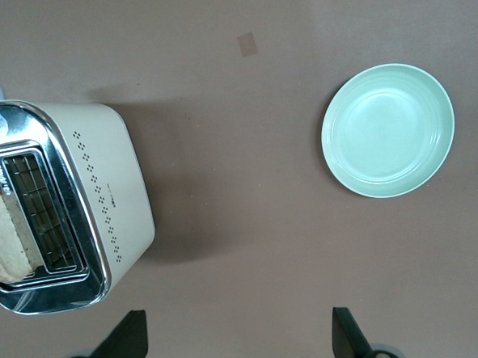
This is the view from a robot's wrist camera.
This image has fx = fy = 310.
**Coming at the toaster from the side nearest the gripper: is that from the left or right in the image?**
Right.

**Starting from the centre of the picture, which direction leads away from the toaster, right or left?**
Right.

